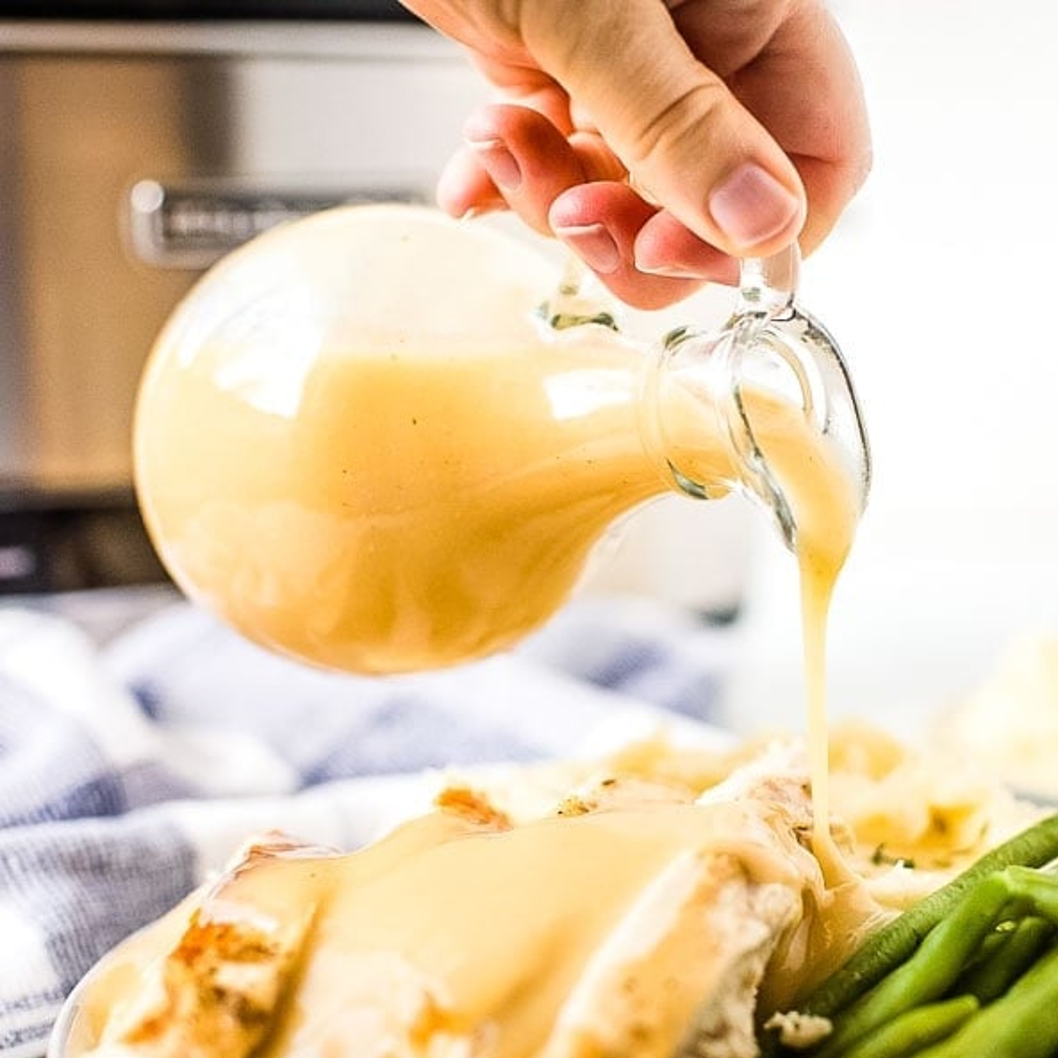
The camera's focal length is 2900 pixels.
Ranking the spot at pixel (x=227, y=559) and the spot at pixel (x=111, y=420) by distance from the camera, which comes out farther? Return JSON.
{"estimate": "spot at pixel (x=111, y=420)"}

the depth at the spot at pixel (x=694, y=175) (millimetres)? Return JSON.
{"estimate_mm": 511}

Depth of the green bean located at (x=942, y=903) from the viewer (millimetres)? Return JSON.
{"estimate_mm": 498}

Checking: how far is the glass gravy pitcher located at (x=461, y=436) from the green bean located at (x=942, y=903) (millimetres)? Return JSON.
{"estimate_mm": 129}

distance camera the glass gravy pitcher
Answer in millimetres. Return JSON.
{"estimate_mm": 545}

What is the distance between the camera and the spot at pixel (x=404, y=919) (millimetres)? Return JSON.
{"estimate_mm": 472}

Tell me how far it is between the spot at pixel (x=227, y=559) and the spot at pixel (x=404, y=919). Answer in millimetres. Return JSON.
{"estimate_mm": 117}

